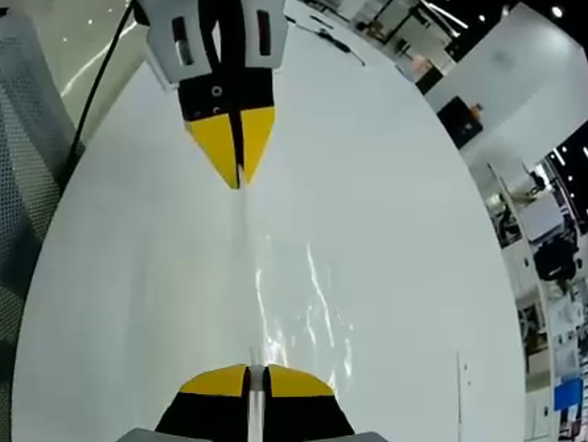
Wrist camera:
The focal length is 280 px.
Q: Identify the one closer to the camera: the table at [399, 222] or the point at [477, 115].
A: The table at [399, 222].
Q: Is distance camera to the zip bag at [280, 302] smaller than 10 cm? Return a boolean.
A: False
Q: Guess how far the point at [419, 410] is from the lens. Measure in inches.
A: 11.1 in.
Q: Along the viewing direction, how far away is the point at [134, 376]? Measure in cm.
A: 15.4 cm.
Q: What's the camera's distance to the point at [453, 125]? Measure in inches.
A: 83.1 in.
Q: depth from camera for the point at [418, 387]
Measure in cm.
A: 30.1 cm.
